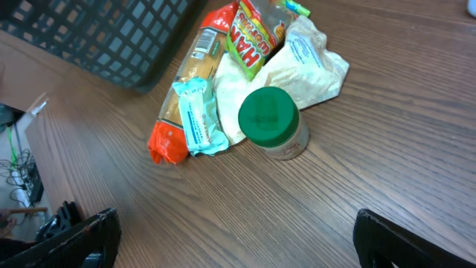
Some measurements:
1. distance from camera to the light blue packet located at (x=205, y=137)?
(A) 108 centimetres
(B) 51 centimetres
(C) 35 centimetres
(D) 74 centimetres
C
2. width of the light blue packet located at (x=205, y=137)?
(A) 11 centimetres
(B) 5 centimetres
B
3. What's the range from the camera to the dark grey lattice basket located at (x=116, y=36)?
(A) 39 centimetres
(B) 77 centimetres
A
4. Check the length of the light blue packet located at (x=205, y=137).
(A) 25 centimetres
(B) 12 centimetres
B
